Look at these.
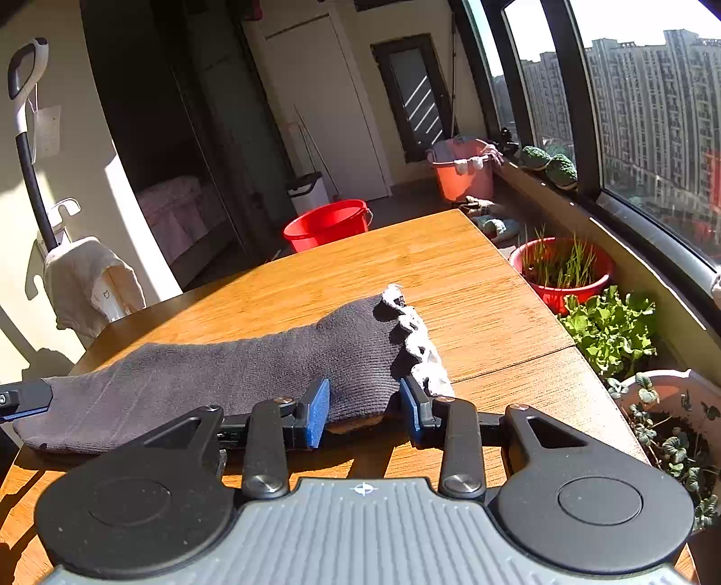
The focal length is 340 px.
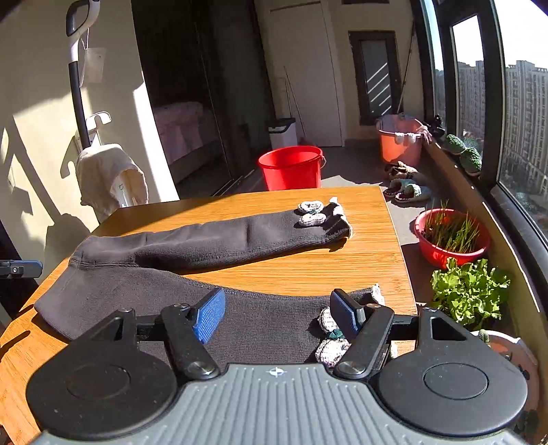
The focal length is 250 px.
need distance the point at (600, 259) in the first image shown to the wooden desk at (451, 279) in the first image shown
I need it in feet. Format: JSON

{"result_ft": 2.9}

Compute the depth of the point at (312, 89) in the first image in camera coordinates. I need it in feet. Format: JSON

{"result_ft": 6.7}

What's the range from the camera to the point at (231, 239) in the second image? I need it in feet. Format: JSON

{"result_ft": 1.1}

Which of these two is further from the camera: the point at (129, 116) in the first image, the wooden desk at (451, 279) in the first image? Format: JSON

{"result": "point at (129, 116) in the first image"}

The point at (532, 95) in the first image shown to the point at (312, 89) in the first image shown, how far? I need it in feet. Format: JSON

{"result_ft": 5.0}

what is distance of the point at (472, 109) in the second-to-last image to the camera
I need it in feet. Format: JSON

{"result_ft": 6.7}

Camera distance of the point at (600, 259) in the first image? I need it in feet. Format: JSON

{"result_ft": 2.7}

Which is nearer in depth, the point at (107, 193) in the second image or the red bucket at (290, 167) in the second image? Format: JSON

{"result": "point at (107, 193) in the second image"}

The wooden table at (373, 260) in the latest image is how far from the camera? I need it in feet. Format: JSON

{"result_ft": 0.9}

